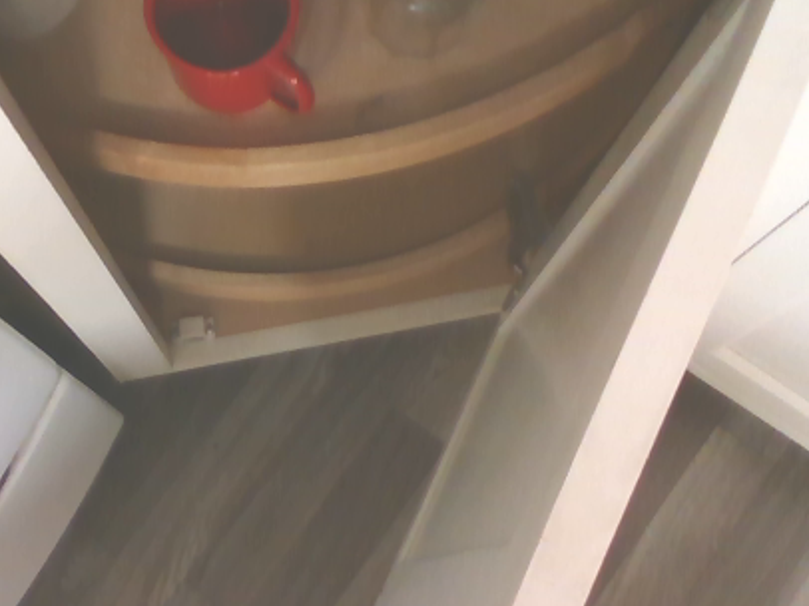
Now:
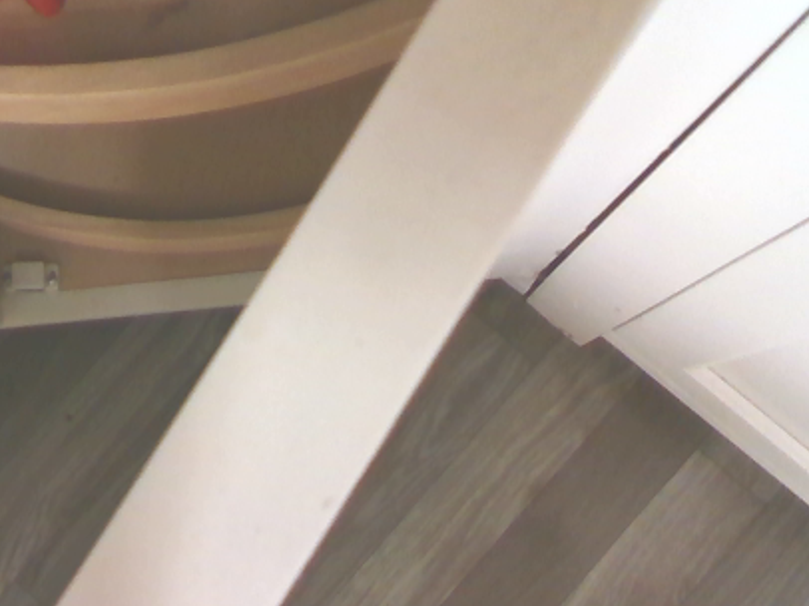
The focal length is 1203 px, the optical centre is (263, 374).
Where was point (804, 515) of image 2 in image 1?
[806, 469]
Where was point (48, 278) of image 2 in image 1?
[207, 328]
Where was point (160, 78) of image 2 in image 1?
[379, 146]
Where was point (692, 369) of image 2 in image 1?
[716, 350]
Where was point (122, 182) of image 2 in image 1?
[268, 247]
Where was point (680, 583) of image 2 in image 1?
[717, 531]
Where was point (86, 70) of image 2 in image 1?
[330, 145]
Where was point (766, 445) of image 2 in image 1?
[775, 405]
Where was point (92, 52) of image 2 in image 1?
[320, 136]
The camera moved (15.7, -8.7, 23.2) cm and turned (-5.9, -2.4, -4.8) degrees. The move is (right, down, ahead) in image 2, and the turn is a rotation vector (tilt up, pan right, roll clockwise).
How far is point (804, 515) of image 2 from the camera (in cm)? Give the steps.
Same point in image 1: (806, 469)
Lens distortion: small
Corrected for the turn = (806, 469) rotated by (5.9, 2.4, 4.8) degrees = (860, 394)
Disparity in y = 394 - 515 = -121 px
Pixels from centre = 394 - 374 = 20 px
Depth = (focal length * move down - pixels from centre * move ahead) / disparity = (1203 * (-8.7) - 20 * 23.2) / (-121) = (-10466.1 - 464) / (-121) = -10930.1 / (-121) = 90.3 cm
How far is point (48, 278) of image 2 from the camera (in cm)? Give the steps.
Same point in image 1: (207, 328)
Lens distortion: small
Corrected for the turn = (207, 328) rotated by (5.9, 2.4, 4.8) degrees = (266, 201)
Disparity in x = 266 - 48 = 218 px
Pixels from centre = 266 - 263 = 3 px
Depth = (focal length * move right - pixels from centre * move ahead) / disparity = (1203 * 15.7 - 3 * 23.2) / 218 = (18887.1 - 69.6) / 218 = 18817.5 / 218 = 86.3 cm
